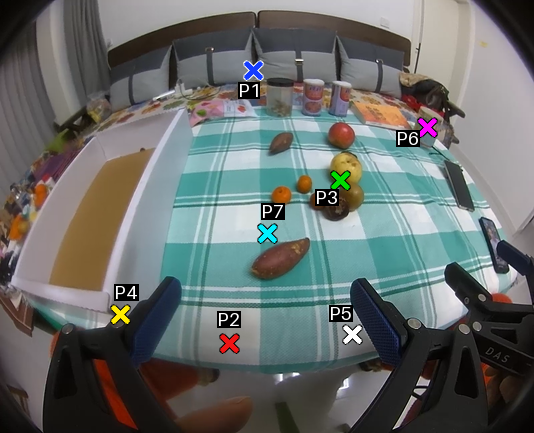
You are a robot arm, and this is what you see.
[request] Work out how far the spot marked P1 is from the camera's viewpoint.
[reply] About 44.7 in.
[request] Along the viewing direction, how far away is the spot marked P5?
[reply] About 8.4 in.
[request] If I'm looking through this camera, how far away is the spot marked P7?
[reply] About 12.3 in.
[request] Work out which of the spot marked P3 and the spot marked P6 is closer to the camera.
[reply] The spot marked P3.
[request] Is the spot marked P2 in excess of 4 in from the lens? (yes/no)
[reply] Yes.
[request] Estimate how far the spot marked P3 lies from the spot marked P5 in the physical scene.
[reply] About 10.4 in.
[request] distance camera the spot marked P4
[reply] About 6.1 in.
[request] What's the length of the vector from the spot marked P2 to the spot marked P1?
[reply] About 58.9 in.
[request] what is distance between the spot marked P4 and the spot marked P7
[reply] About 9.1 in.
